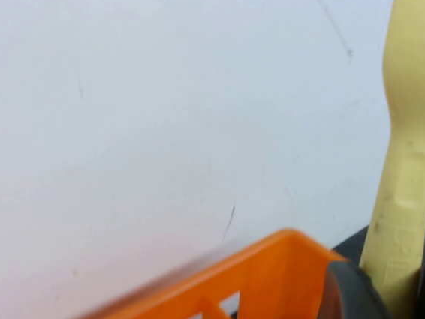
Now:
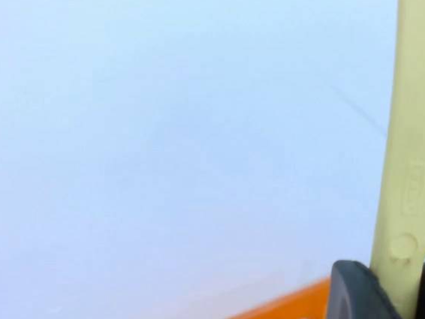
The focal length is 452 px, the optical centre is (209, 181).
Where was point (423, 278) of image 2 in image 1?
on the gripper
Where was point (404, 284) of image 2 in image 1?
moved
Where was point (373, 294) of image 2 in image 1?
on the gripper
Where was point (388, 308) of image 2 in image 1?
on the gripper
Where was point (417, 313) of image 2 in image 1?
on the gripper
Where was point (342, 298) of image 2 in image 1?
on the gripper
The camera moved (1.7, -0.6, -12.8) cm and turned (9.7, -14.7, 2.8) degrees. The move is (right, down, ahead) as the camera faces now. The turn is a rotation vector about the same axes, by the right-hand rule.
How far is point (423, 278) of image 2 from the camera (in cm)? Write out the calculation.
In image 1: it moves with the camera, so can't triangulate
Depth by eye ≈ 10.4 cm
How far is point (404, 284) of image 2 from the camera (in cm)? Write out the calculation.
In image 1: it moved, so can't triangulate
Depth by eye ≈ 10.7 cm
